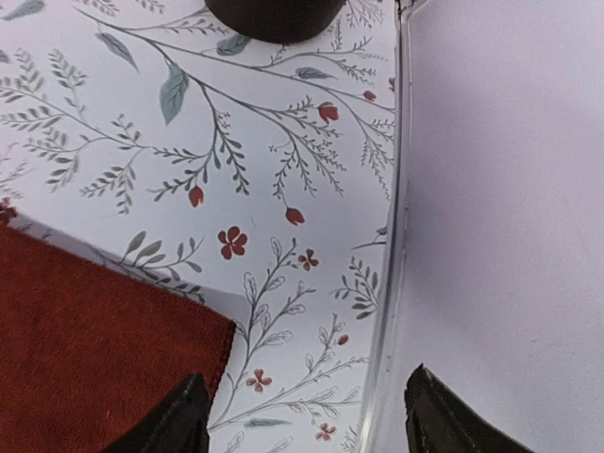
[INFO] pixel <463, 314> behind pixel <226, 268> (depth) (mm): 38
[INFO] camera depth of pixel <159, 35> (mm): 157
[INFO] pixel <460, 115> vs pixel <531, 367> farther: pixel <460, 115>
[INFO] Euclidean pixel <531, 367>–pixel <159, 35> (mm): 300
[INFO] farther target (pixel <234, 365>, pixel <484, 227>): pixel <484, 227>
